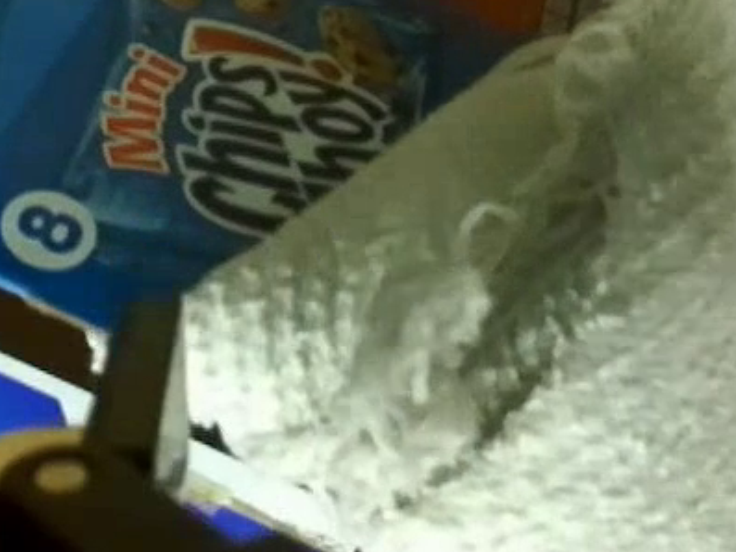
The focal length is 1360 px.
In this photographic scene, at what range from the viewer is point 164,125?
0.717 feet

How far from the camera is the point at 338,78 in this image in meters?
0.243

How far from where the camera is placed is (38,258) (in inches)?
7.59

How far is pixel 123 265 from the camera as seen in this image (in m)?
0.198

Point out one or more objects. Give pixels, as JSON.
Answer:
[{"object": "white cloth", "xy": [616, 404]}]

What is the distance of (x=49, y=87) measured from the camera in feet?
0.705

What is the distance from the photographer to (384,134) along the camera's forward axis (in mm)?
238

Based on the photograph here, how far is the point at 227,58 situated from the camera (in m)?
0.235

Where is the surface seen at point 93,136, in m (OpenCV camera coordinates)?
(-0.043, -0.022, 0.212)

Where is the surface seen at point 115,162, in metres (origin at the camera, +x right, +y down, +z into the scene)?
(-0.039, -0.018, 0.210)

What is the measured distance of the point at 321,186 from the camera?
223 mm
